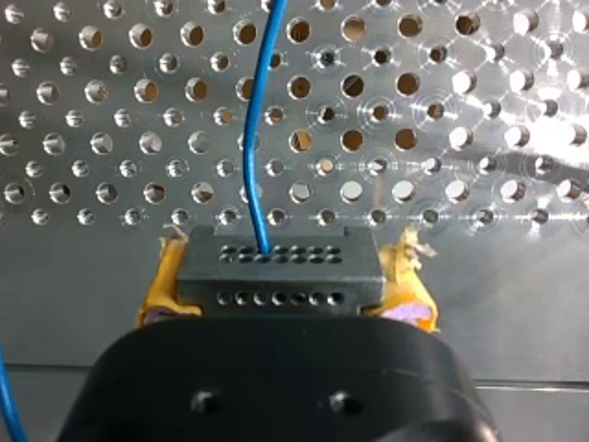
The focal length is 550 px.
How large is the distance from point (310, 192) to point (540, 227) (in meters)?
0.090

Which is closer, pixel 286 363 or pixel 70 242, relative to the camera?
pixel 286 363

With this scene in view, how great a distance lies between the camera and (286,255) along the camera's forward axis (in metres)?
0.120

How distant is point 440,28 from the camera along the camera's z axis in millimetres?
205

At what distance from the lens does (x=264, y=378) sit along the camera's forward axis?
77mm

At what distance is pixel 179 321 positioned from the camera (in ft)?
0.288

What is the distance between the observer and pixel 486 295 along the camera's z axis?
8.86 inches

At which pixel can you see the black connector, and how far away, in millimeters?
(277, 267), 116 millimeters

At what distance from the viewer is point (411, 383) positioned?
0.076 m

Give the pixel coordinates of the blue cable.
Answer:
[251,139]

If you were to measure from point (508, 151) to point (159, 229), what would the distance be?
143 mm

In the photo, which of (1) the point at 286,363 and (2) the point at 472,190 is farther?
(2) the point at 472,190

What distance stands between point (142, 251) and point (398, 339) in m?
0.170

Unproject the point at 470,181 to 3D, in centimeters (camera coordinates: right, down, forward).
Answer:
(6.8, -1.5, 21.6)

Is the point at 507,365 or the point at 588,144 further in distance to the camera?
the point at 507,365

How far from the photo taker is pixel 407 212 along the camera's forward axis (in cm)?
22.1

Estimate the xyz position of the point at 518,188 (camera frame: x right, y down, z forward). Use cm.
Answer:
(8.6, -1.2, 21.5)

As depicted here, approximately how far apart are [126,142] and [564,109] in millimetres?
169

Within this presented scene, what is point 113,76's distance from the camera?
218mm
